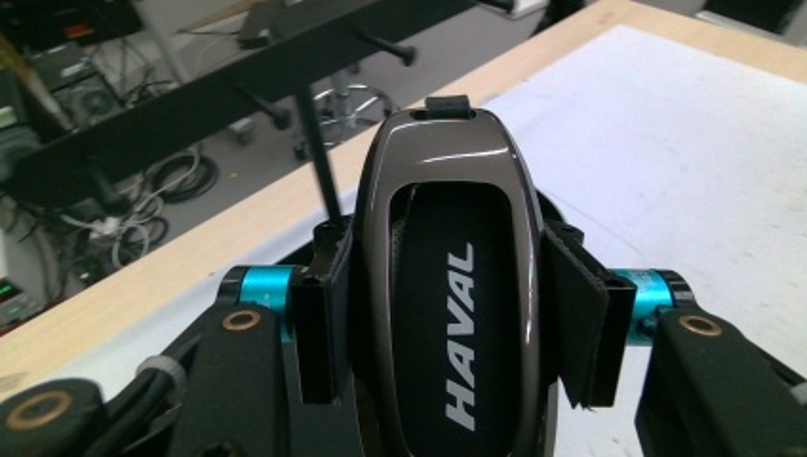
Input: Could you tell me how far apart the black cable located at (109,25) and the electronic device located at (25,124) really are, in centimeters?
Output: ~141.4cm
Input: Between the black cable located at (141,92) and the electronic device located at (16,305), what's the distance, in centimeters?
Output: ~102.8cm
